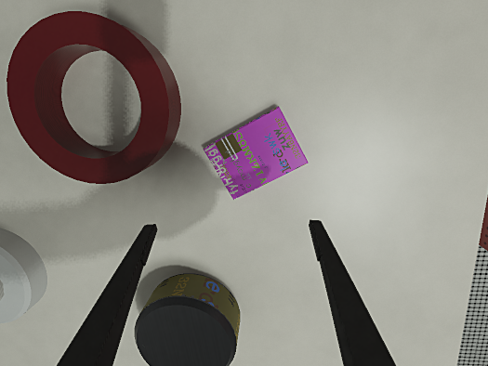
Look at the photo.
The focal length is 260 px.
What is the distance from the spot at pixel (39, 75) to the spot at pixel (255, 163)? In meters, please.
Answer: 0.16
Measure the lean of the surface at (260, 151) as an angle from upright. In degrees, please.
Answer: 90
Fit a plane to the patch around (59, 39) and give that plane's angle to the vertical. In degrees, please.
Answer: 90
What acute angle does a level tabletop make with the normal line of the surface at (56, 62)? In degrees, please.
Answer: 0
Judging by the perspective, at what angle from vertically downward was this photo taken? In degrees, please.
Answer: 20
